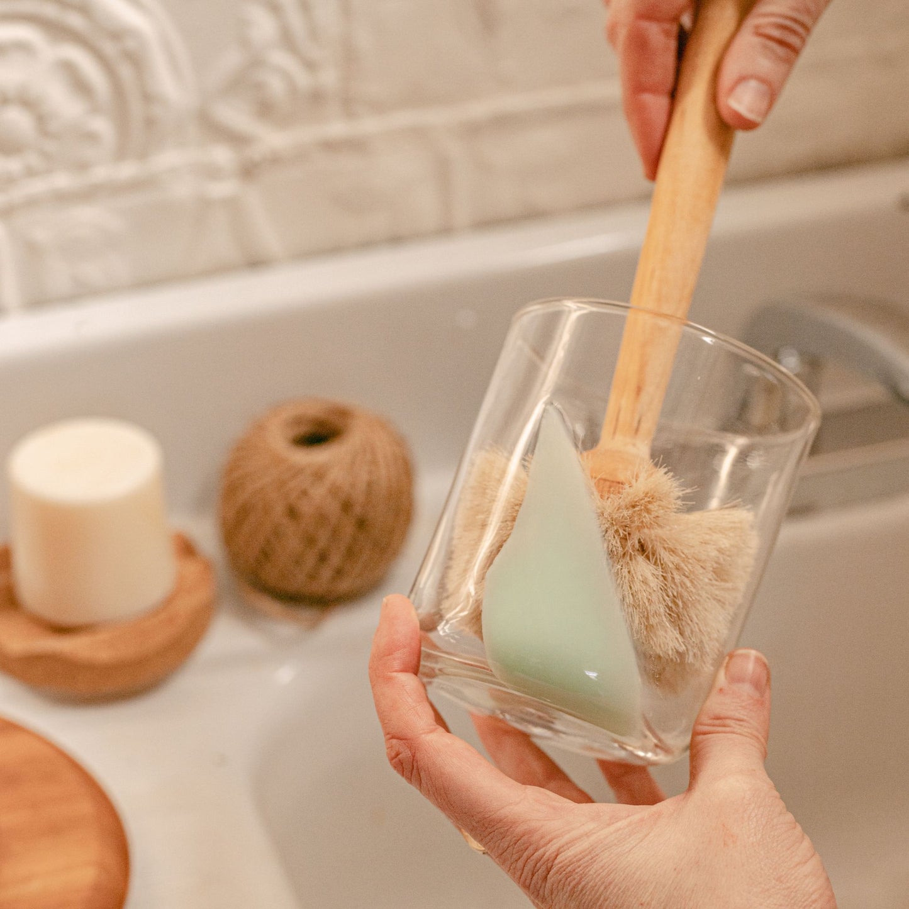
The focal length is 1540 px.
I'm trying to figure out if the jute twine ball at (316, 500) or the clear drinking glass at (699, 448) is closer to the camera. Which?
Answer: The nearer one is the clear drinking glass.
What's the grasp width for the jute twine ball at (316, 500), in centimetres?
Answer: roughly 7.0 cm
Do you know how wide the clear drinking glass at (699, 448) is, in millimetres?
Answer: 76 mm
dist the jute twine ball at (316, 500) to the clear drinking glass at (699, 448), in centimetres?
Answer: They're about 21.7 cm apart.
